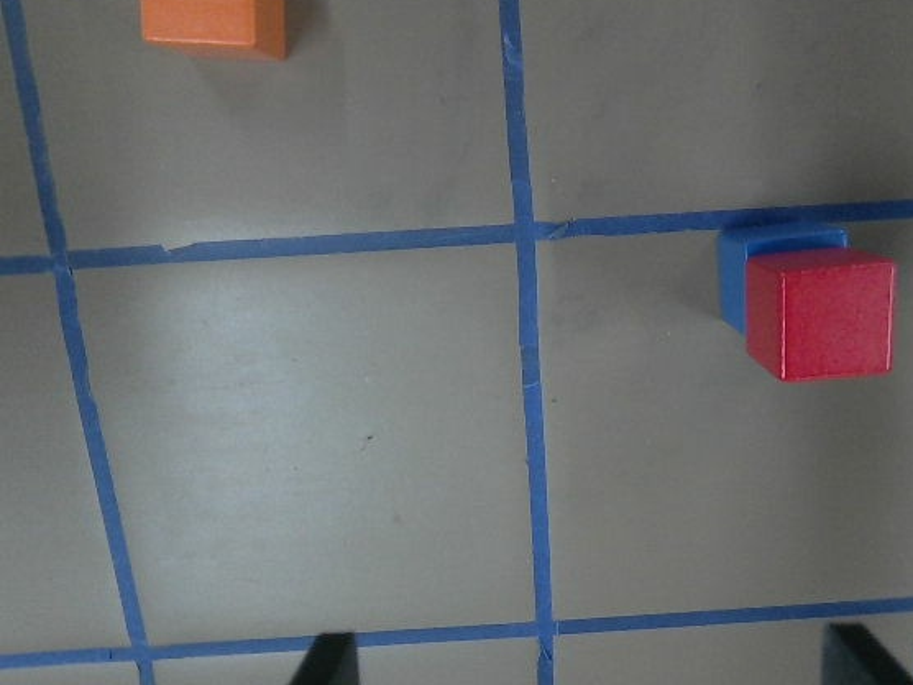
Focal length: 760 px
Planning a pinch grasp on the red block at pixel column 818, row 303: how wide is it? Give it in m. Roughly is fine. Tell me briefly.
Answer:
It's about 0.06 meters across.
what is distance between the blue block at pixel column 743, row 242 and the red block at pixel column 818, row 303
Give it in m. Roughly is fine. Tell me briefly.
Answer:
That's roughly 0.06 meters.
